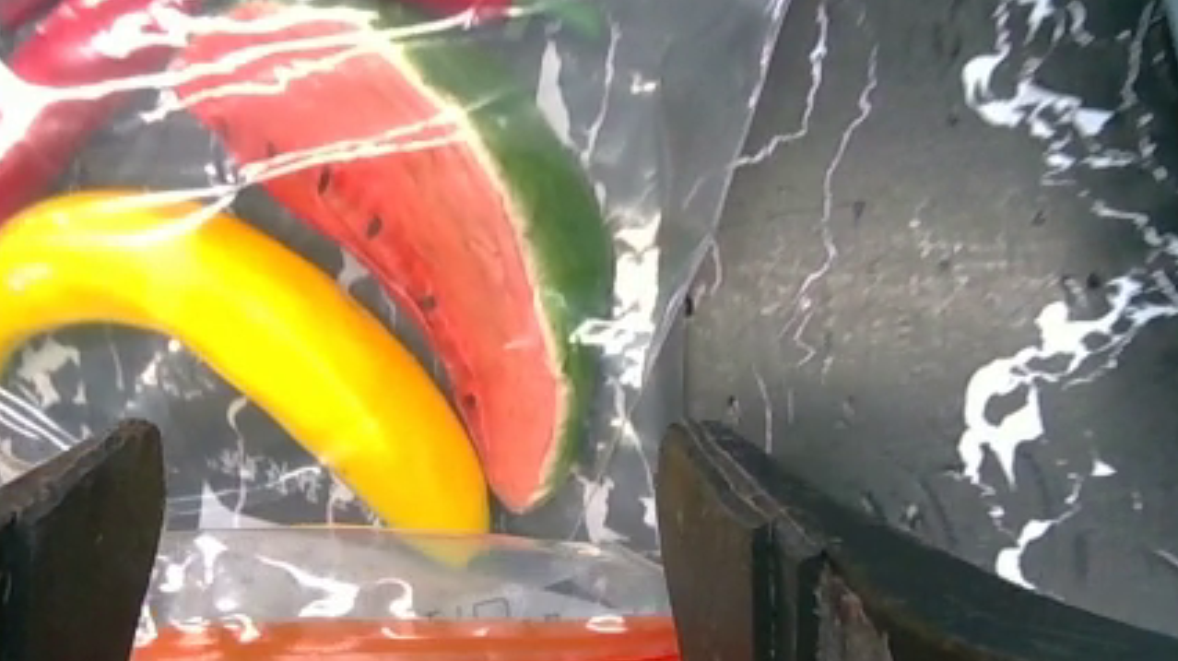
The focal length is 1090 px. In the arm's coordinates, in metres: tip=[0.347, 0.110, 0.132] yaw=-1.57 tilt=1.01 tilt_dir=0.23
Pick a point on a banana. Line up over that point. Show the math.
Banana: at (125, 258)
Spot straight below the gripper: (566, 431)
Error right in the picture ≈ -0.106 m
Error up in the picture ≈ 0.040 m
Picture right, in the arm's axes = (cos(yaw), sin(yaw)) = (cos(-1.57), sin(-1.57)) = (0.001, -1.000)
Picture up, in the arm's axes = (-sin(yaw), cos(yaw)) = (1.000, 0.001)
Move = error right · picture right + error up · picture up = -0.106 · (0.001, -1.000) + 0.040 · (1.000, 0.001) = (0.040, 0.106) m
New position = tip + move = (0.347, 0.110) + (0.040, 0.106) = (0.387, 0.216) m
Distance to move = √(0.040² + 0.106²) = 0.113 m
Lined up to begin with (within 0.02 m)? 0.113 ≥ 0.02, so no
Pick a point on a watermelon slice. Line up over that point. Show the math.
Watermelon slice: at (396, 139)
Spot straight below the gripper: (566, 431)
Error right in the picture ≈ -0.035 m
Error up in the picture ≈ 0.064 m
Picture right, in the arm's axes = (cos(yaw), sin(yaw)) = (cos(-1.57), sin(-1.57)) = (0.001, -1.000)
Picture up, in the arm's axes = (-sin(yaw), cos(yaw)) = (1.000, 0.001)
Move = error right · picture right + error up · picture up = -0.035 · (0.001, -1.000) + 0.064 · (1.000, 0.001) = (0.064, 0.035) m
New position = tip + move = (0.347, 0.110) + (0.064, 0.035) = (0.411, 0.145) m
Distance to move = √(0.064² + 0.035²) = 0.073 m
Lined up to begin with (within 0.02 m)? 0.073 ≥ 0.02, so no
